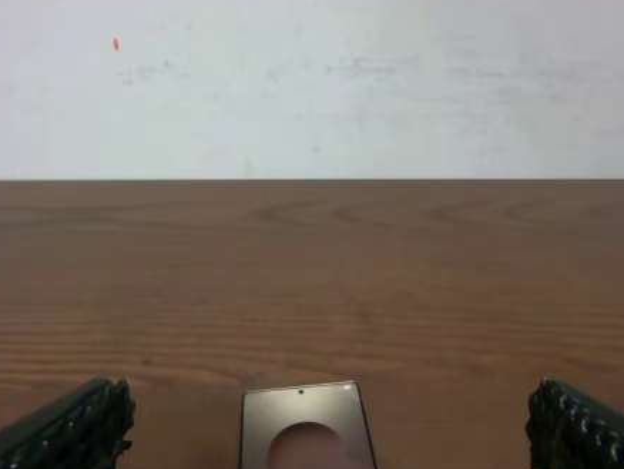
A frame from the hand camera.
To grasp the phone seen at (307, 456), the jaws have to slide left.
In the gripper's forward direction, the gap from the tips to the phone seen at (307, 456) measures 112 millimeters.
The up/down offset of the phone seen at (307, 456) from the tool axis, in the gripper's frame, is 154 millimeters down.
